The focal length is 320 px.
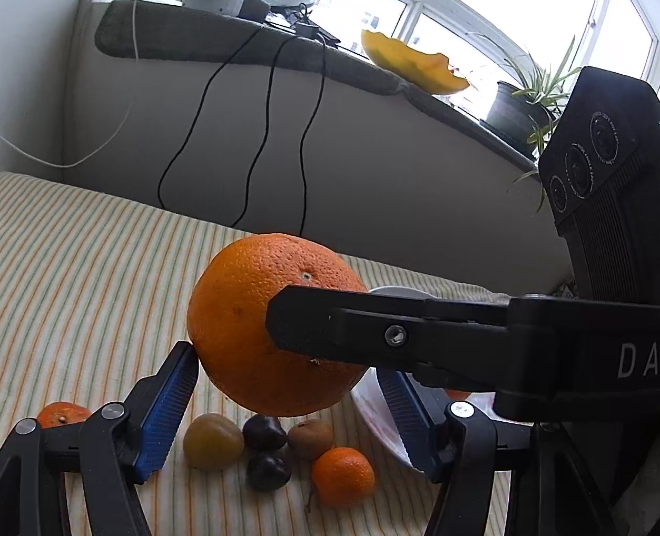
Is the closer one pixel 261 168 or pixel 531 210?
pixel 261 168

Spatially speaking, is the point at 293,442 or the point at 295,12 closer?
the point at 293,442

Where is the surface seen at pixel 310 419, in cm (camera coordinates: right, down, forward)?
(-1.0, 9.3, 18.3)

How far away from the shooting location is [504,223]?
595 millimetres

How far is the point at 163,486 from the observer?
12.6 centimetres

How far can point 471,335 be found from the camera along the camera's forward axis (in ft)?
0.18

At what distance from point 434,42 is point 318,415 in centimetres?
135.1

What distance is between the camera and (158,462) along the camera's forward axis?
6.4 cm

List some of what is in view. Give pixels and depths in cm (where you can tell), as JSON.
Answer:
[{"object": "worktop", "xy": [5, 306]}, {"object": "green plant", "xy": [531, 90], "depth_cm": 45.3}]

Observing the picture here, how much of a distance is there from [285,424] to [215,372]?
11.4 centimetres

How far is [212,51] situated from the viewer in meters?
0.32

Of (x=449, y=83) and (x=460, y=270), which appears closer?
(x=449, y=83)

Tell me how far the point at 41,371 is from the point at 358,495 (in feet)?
0.66

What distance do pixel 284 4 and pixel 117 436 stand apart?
0.79 meters

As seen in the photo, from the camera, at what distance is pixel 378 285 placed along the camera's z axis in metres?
0.34

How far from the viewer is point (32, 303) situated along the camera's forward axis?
0.15 metres

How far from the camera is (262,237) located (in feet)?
0.38

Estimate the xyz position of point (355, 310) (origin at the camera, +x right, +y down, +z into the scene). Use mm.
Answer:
(6, 10, 78)
